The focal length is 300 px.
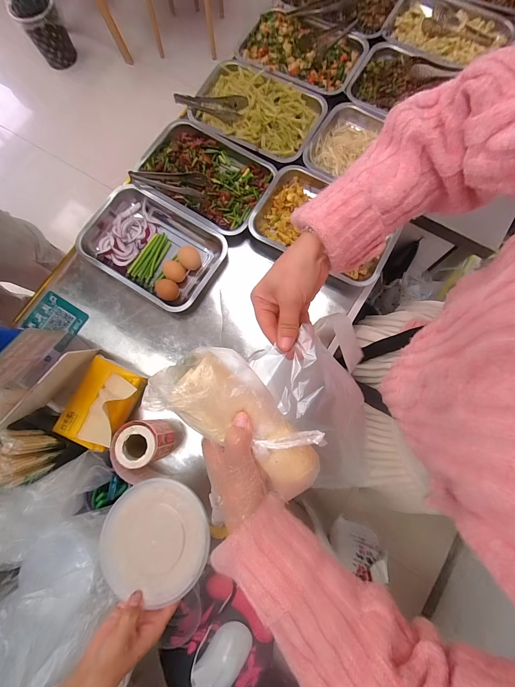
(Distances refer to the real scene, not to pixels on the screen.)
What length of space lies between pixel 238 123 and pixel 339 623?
0.88m

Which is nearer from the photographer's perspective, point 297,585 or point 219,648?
point 297,585

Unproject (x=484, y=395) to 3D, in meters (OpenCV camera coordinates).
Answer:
(0.167, 0.039, 0.219)

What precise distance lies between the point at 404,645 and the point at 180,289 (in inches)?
25.21

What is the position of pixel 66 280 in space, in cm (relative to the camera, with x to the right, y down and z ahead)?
(-43.2, -14.4, 67.5)

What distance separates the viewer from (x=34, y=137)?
1.55 meters

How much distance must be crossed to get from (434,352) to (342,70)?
0.82 meters

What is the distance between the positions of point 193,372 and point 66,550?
1.399ft

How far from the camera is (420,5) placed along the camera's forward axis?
31.91 inches

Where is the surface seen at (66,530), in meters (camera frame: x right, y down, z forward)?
(-0.300, 0.294, 0.469)

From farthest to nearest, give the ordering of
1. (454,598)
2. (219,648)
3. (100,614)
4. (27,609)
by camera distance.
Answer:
(454,598)
(219,648)
(27,609)
(100,614)

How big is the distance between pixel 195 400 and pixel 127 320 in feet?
1.51

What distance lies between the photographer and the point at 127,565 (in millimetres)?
395

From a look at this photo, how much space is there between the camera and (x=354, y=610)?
263mm

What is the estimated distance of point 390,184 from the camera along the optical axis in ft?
1.02

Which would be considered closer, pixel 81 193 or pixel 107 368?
pixel 107 368

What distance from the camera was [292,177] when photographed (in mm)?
698

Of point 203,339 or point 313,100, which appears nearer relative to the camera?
point 203,339

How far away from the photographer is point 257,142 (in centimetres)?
70.7

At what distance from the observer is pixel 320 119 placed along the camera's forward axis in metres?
0.72

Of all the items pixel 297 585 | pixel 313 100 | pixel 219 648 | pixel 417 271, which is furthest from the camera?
pixel 417 271

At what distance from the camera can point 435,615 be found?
3.301ft

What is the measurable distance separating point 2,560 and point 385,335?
2.479 ft
